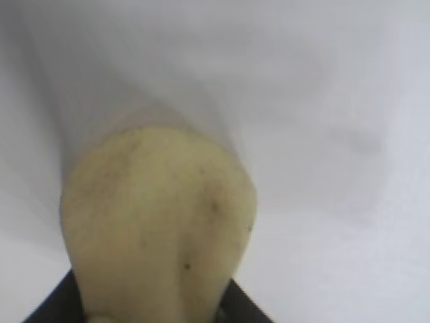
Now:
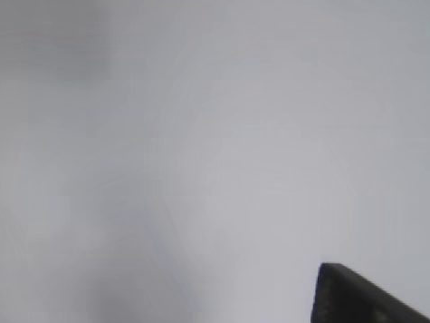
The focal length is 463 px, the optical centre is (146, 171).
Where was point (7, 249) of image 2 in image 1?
out of view
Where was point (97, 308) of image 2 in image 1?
out of view
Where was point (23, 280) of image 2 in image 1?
out of view
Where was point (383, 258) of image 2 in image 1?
out of view
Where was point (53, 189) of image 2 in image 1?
out of view
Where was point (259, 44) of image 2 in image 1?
out of view
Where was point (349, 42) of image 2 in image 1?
out of view
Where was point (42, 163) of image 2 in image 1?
out of view
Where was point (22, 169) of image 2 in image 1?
out of view
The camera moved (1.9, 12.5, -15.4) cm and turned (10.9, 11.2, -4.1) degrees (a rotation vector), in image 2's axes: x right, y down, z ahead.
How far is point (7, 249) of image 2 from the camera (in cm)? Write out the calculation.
In image 1: out of view, so can't triangulate
Estimated depth ≈ 31.0 cm
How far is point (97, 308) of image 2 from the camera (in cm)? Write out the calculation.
In image 1: out of view, so can't triangulate
Estimated depth ≈ 32.1 cm
